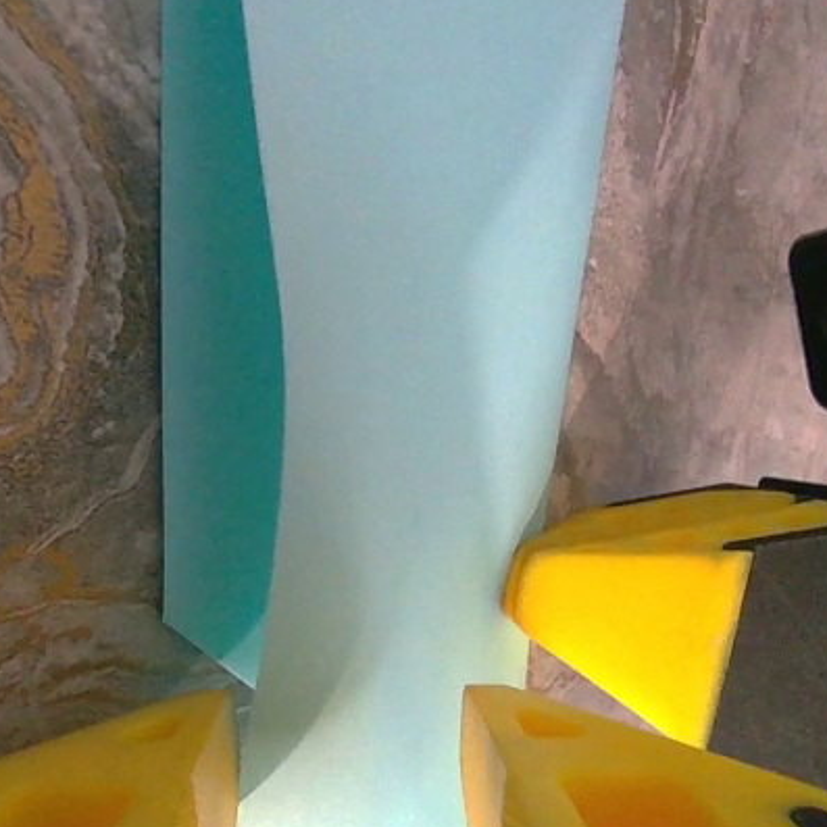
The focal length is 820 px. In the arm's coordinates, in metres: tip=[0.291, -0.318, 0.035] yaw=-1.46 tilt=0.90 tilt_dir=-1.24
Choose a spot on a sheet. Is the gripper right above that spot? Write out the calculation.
Sheet: at (428, 298)
Going straight down, the gripper lands at: (229, 672)
Error right in the image ≈ 0.039 m
Error up in the image ≈ 0.044 m
Image right, in the arm's axes = (cos(yaw), sin(yaw)) = (cos(-1.46), sin(-1.46)) = (0.111, -0.994)
Image up, in the arm's axes = (-sin(yaw), cos(yaw)) = (0.994, 0.111)
Move = error right × image right + error up × image up = 0.039 × (0.111, -0.994) + 0.044 × (0.994, 0.111) = (0.048, -0.034) m
Goal = tip + move = (0.291, -0.318) + (0.048, -0.034) = (0.339, -0.352) m
Length of the move = √(0.048² + (-0.034)²) = 0.059 m
Lined up (within 0.02 m)? 0.059 ≥ 0.02, so no
